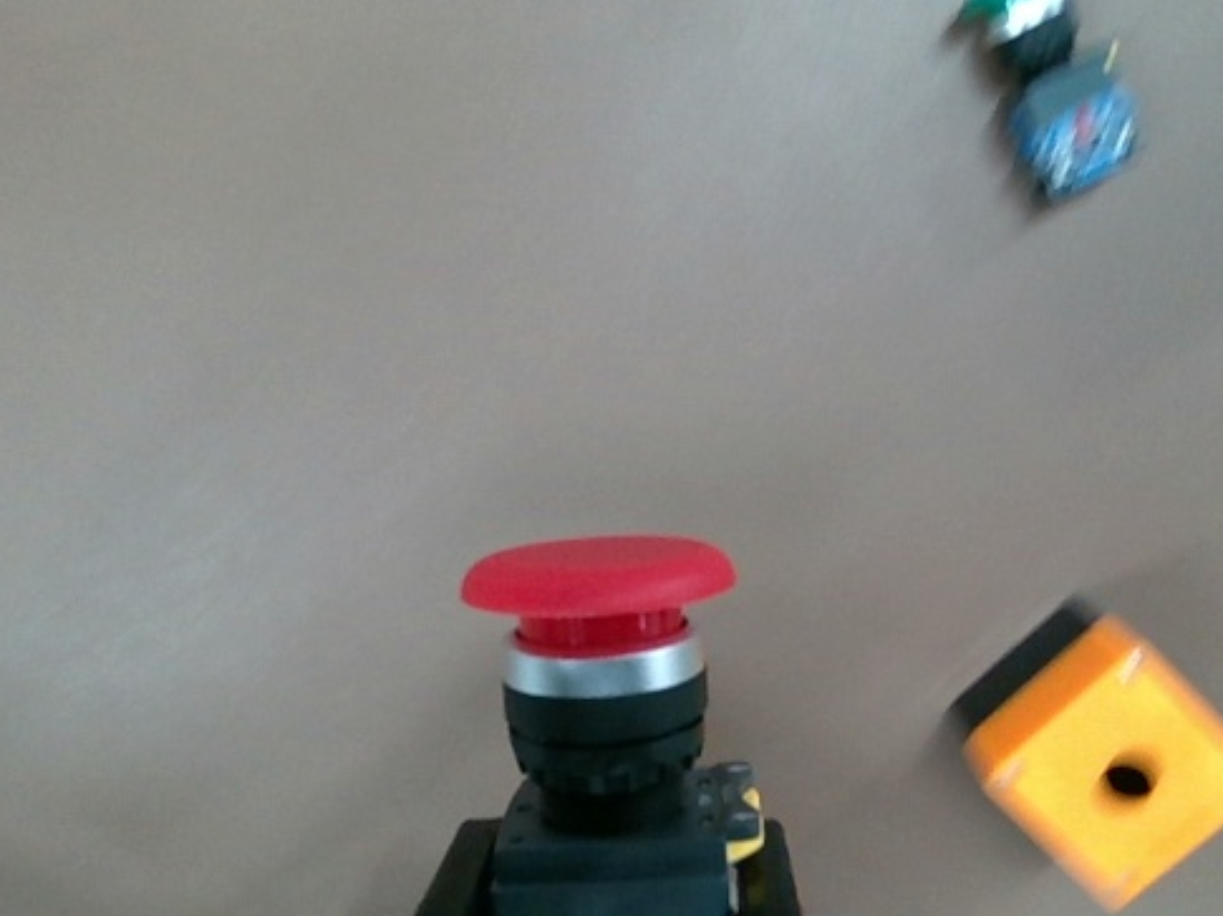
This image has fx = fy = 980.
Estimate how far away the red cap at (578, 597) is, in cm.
14.5
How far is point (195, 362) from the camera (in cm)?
39.6
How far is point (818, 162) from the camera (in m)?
0.37
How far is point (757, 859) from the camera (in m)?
0.14
